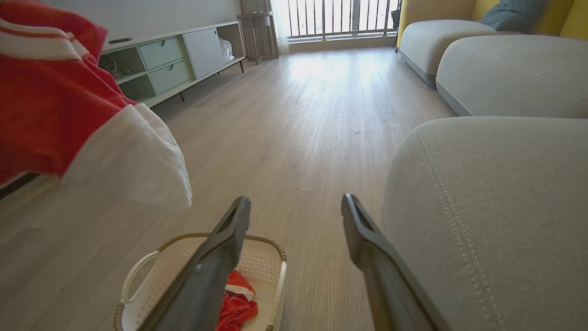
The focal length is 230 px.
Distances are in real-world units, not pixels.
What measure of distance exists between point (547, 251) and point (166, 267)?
0.599 metres

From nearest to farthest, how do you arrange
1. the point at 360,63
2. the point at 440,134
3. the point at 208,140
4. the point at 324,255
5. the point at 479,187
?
the point at 479,187
the point at 440,134
the point at 324,255
the point at 208,140
the point at 360,63

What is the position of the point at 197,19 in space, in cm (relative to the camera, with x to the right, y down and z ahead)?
(-93.0, -140.1, 215.6)

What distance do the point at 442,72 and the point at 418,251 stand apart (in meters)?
1.326

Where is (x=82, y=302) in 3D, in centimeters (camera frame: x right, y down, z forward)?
(-56.1, 36.2, 57.5)

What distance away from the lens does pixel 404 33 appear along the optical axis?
6.887 ft

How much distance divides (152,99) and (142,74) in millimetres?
153

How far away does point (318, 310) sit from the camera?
1.650 feet

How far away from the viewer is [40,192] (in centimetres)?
103.3

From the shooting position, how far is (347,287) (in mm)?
539

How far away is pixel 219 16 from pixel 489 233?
3.039 m

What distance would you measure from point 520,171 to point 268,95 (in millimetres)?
1692

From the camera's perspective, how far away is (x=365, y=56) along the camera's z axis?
255.1cm

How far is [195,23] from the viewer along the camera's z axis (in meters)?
2.145

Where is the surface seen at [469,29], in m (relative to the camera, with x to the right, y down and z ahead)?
(1.050, -0.817, 1.320)

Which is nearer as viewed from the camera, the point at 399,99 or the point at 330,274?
the point at 330,274

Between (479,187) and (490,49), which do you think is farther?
(490,49)

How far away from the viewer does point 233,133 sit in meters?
1.303

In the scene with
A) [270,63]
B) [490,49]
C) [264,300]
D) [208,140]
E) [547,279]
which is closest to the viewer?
[547,279]

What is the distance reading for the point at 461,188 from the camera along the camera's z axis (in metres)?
0.285

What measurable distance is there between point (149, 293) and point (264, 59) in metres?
3.070

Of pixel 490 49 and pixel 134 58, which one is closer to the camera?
pixel 490 49

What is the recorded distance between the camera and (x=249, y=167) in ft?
3.283
